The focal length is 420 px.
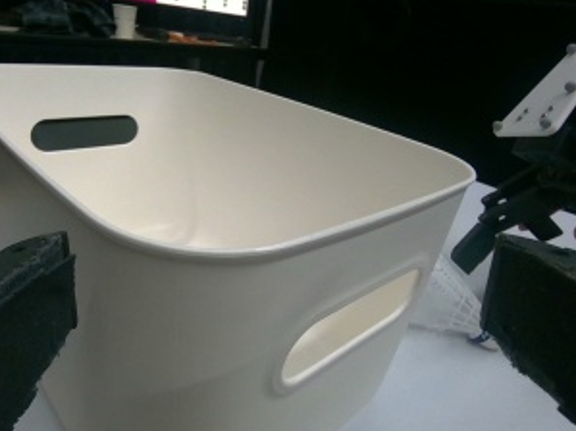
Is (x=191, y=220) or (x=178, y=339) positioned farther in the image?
(x=191, y=220)

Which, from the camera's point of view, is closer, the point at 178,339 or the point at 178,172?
the point at 178,339

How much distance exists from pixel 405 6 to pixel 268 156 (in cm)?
91.4

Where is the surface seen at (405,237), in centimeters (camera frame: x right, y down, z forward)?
(4.3, 0.8, 16.3)

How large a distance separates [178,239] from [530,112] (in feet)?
0.965

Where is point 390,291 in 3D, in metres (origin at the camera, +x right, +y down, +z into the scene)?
(0.058, 0.044, 0.251)

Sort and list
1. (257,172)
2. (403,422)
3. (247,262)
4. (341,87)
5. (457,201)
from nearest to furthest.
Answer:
(247,262)
(457,201)
(403,422)
(257,172)
(341,87)

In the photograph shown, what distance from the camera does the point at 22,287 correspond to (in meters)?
0.062

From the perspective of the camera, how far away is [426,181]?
224 mm

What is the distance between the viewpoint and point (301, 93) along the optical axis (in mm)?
1279

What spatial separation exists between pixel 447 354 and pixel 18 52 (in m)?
1.038

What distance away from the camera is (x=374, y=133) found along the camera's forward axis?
0.240 meters

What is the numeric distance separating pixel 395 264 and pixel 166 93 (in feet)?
0.836

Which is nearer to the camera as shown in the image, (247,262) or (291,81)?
(247,262)

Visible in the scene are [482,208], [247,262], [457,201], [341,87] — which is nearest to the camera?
[247,262]

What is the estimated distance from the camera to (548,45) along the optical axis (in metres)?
0.851

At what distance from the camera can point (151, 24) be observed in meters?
1.239

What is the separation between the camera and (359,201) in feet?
0.845

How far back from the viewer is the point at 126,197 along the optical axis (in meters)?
0.347

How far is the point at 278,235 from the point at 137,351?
203 millimetres

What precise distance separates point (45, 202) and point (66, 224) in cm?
1.3

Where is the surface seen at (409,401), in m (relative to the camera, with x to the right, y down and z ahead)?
(0.073, 0.113, 0.261)

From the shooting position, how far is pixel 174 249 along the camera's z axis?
0.097 m
